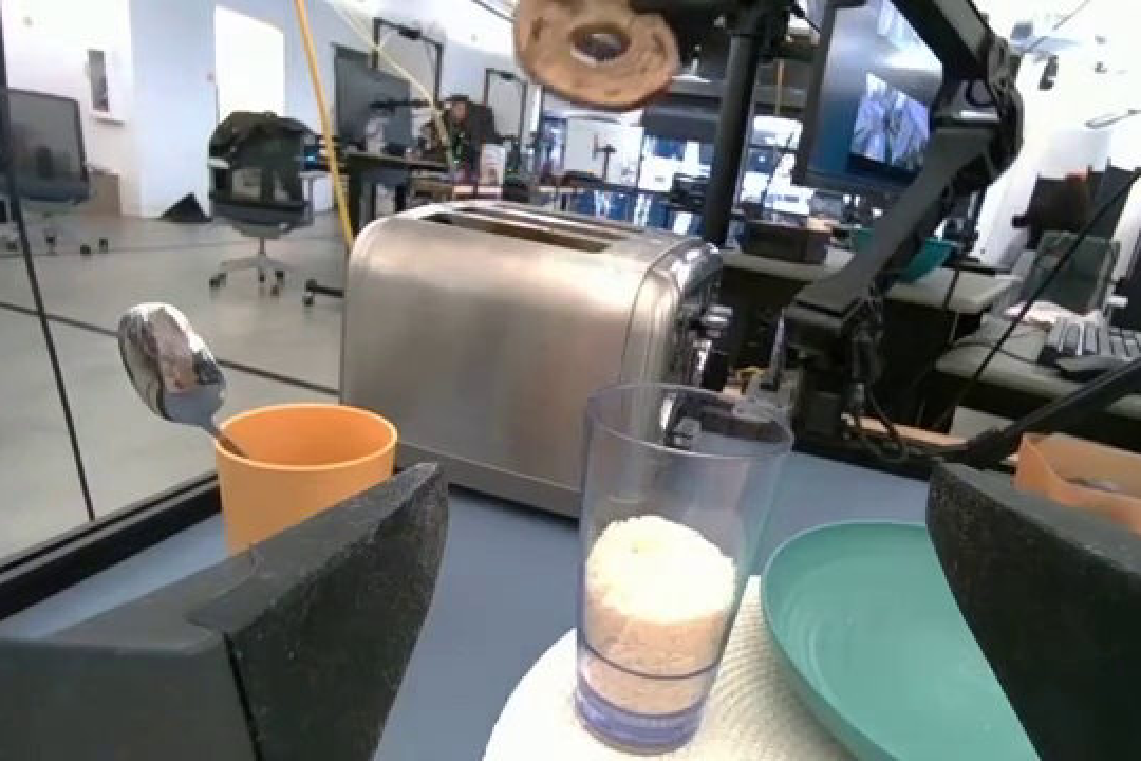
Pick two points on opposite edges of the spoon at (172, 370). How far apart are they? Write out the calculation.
True size ≈ 6.4 cm
Opposite edges: (132, 307), (216, 439)
Size in the image = √((216 - 132)² + (439 - 307)²) = 156 px
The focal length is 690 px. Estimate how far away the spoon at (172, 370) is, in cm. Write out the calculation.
Depth = focal length · true size / size in the image = 690 · 6.4 / 156 = 28.3 cm
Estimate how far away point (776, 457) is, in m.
0.268
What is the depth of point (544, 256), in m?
0.459
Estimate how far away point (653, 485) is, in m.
0.261
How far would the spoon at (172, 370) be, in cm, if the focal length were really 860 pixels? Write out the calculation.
Depth = focal length · true size / size in the image = 860 · 6.4 / 156 = 35.3 cm
